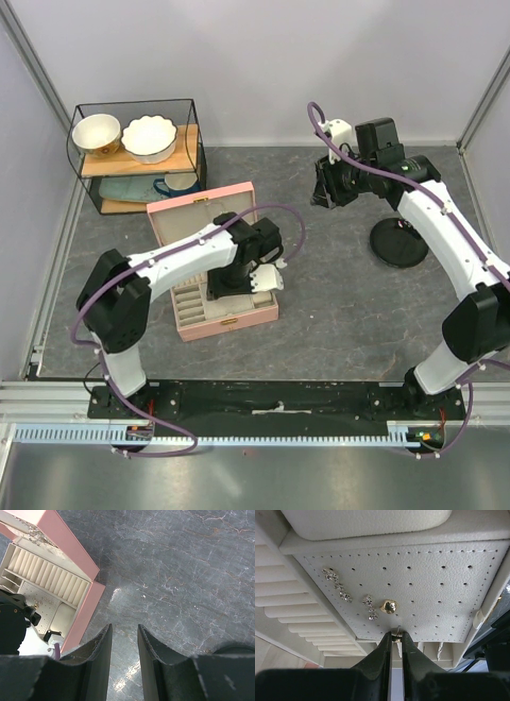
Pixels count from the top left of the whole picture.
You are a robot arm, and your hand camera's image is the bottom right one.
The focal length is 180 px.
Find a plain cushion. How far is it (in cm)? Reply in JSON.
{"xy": [365, 516], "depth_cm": 6.5}
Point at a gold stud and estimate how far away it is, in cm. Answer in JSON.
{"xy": [388, 606], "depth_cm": 11.3}
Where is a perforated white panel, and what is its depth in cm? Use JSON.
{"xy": [442, 587], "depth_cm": 9.6}
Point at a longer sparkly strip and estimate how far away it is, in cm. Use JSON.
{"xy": [330, 575], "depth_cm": 9.1}
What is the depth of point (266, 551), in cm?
9.0
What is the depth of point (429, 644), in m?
0.211
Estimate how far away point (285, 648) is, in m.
0.178
